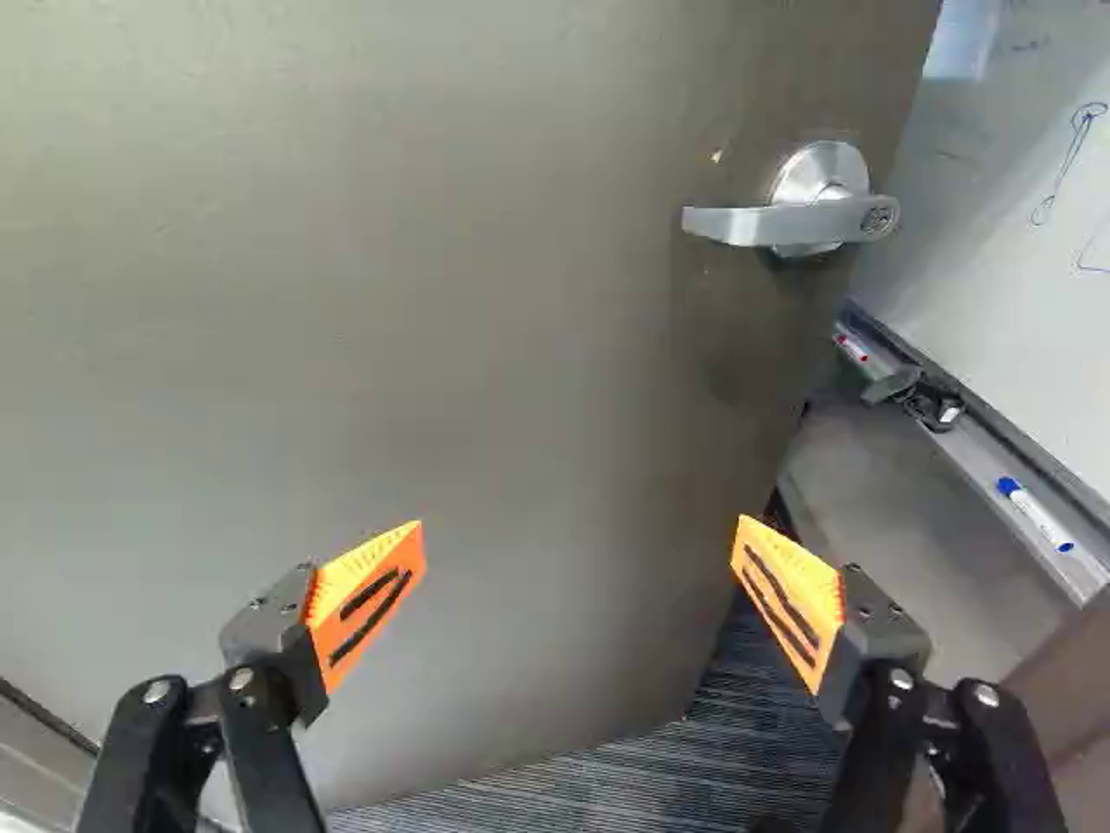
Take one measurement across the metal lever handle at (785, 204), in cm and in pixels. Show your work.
True span: about 15.4 cm
Edge pixels: (682, 228), (868, 186)
Span in pixels = sqrt((868 - 682)^2 + (228 - 186)^2) = 191 px
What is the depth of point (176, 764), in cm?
9.2
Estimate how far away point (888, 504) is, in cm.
97.2
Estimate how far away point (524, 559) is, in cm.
48.3
